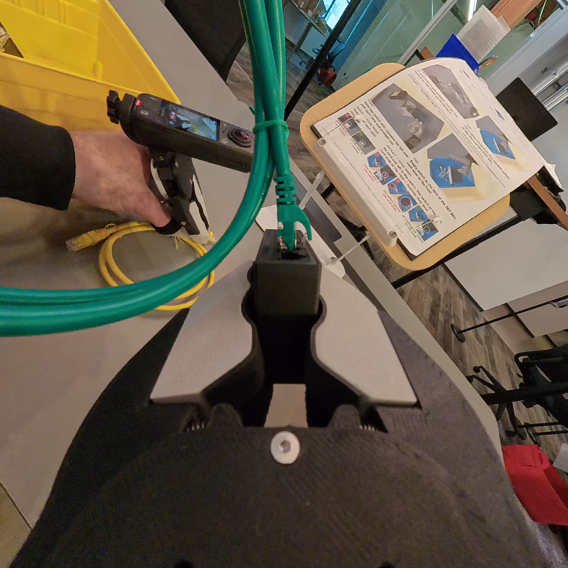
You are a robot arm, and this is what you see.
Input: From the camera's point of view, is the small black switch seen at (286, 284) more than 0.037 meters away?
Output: yes
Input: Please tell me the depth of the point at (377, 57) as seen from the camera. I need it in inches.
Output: It's about 176.3 inches away.
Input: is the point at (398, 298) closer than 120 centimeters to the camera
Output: yes
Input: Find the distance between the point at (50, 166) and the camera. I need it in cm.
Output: The camera is 19.8 centimeters from the point at (50, 166).
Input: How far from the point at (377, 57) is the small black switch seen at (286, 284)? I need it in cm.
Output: Roughly 636.8 centimeters in a straight line.
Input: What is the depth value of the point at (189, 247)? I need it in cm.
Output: Around 35.0 centimeters.
